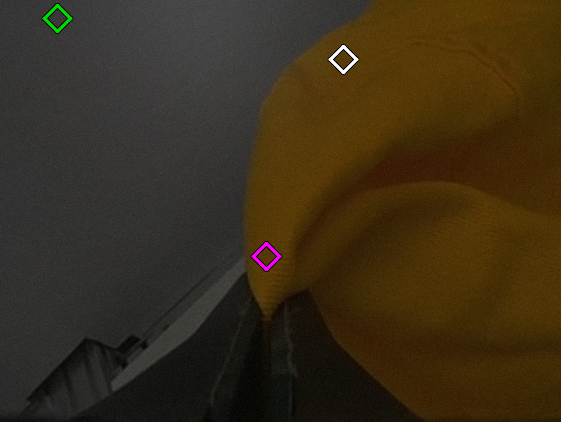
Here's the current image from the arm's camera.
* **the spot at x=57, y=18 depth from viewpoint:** 58.4 centimetres
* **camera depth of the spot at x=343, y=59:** 16.3 centimetres
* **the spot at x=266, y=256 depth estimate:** 12.6 centimetres
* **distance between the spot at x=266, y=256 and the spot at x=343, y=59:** 5.6 centimetres
